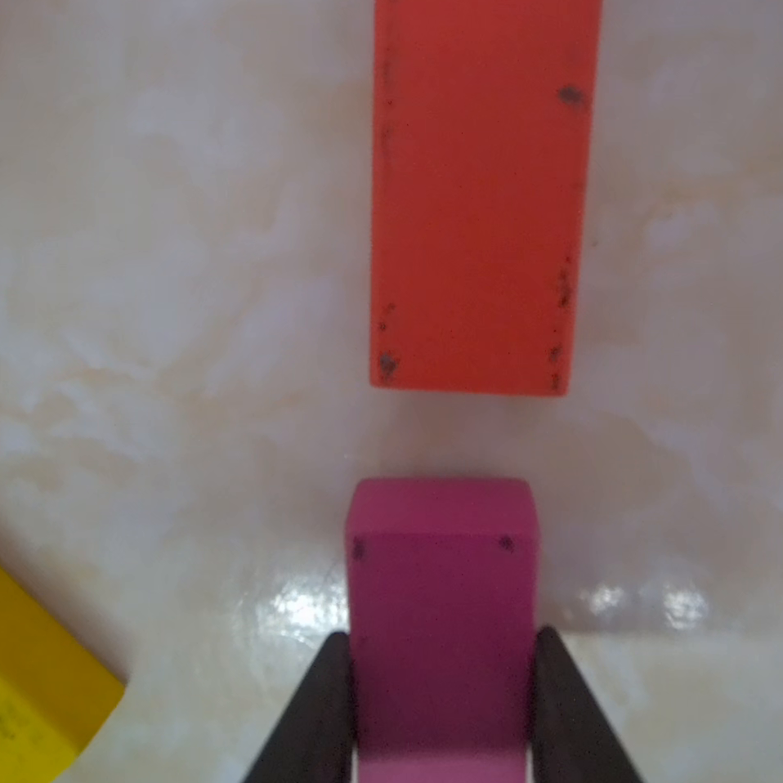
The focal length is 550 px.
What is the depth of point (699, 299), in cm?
9.1
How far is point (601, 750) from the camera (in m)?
0.068
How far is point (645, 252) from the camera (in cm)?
9.0
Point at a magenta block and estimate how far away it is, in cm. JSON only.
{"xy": [441, 537], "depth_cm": 8.2}
